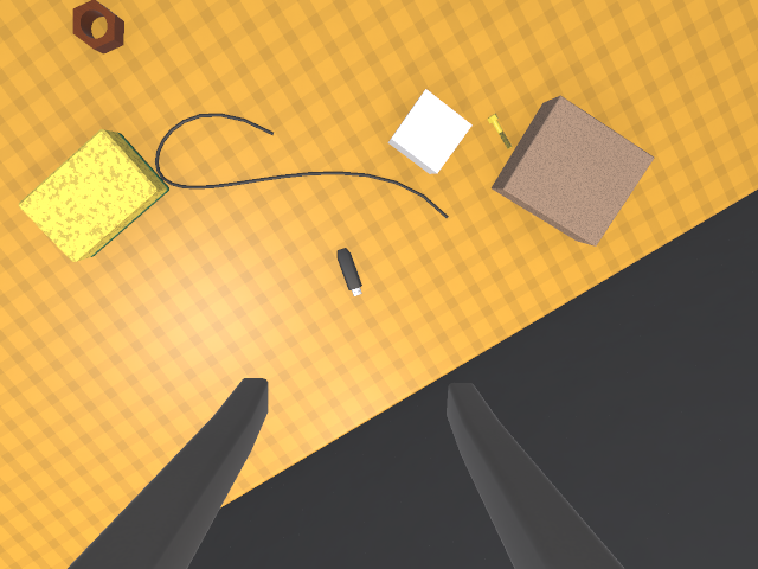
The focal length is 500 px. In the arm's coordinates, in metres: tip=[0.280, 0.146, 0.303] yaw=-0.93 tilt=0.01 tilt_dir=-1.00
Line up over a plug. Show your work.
Plug: pixel (349, 270)
Where the gripper would land: (358, 259)
Gap right in the picture: about -0.007 m
Gap up in the picture: about -0.010 m
Picture right, in the arm's axes = (cos(yaw), sin(yaw)) = (cos(-0.93), sin(-0.93)) = (0.598, -0.802)
Picture up, in the arm's axes = (-sin(yaw), cos(yaw)) = (0.802, 0.598)
Move = gap right * picture right + gap up * picture up = -0.007 * (0.598, -0.802) + (-0.010) * (0.802, 0.598) = (-0.012, 0.000) m
Target = tip + move = (0.280, 0.146) + (-0.012, 0.000) = (0.268, 0.146) m
Distance to move = sqrt((-0.012)^2 + 0.000^2) = 0.012 m
Lined up before moving (within 0.02 m)? 0.012 < 0.02, so yes
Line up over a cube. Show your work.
Cube: pixel (430, 133)
Where the gripper would land: (358, 259)
Gap right in the picture: about 0.056 m
Gap up in the picture: about 0.110 m
Picture right, in the arm's axes = (cos(yaw), sin(yaw)) = (cos(-0.93), sin(-0.93)) = (0.598, -0.802)
Picture up, in the arm's axes = (-sin(yaw), cos(yaw)) = (0.802, 0.598)
Move = gap right * picture right + gap up * picture up = 0.056 * (0.598, -0.802) + 0.110 * (0.802, 0.598) = (0.122, 0.021) m
Target = tip + move = (0.280, 0.146) + (0.122, 0.021) = (0.402, 0.167) m
Distance to move = sqrt(0.122^2 + 0.021^2) = 0.124 m
Lined up before moving (within 0.02 m)? 0.124 >= 0.02, so no
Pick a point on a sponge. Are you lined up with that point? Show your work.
Sponge: pixel (94, 196)
Where the gripper would land: (358, 259)
Gap right in the picture: about -0.218 m
Gap up in the picture: about 0.051 m
Picture right, in the arm's axes = (cos(yaw), sin(yaw)) = (cos(-0.93), sin(-0.93)) = (0.598, -0.802)
Picture up, in the arm's axes = (-sin(yaw), cos(yaw)) = (0.802, 0.598)
Move = gap right * picture right + gap up * picture up = -0.218 * (0.598, -0.802) + 0.051 * (0.802, 0.598) = (-0.089, 0.205) m
Target = tip + move = (0.280, 0.146) + (-0.089, 0.205) = (0.191, 0.351) m
Distance to move = sqrt((-0.089)^2 + 0.205^2) = 0.223 m
Lined up (within 0.02 m)? 0.223 >= 0.02, so no
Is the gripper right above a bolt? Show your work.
Bolt: pixel (499, 129)
Where the gripper would land: (358, 259)
Gap right in the picture: about 0.121 m
Gap up in the picture: about 0.118 m
Picture right, in the arm's axes = (cos(yaw), sin(yaw)) = (cos(-0.93), sin(-0.93)) = (0.598, -0.802)
Picture up, in the arm's axes = (-sin(yaw), cos(yaw)) = (0.802, 0.598)
Move = gap right * picture right + gap up * picture up = 0.121 * (0.598, -0.802) + 0.118 * (0.802, 0.598) = (0.167, -0.026) m
Target = tip + move = (0.280, 0.146) + (0.167, -0.026) = (0.447, 0.120) m
Distance to move = sqrt(0.167^2 + (-0.026)^2) = 0.169 m
Lined up (within 0.02 m)? 0.169 >= 0.02, so no
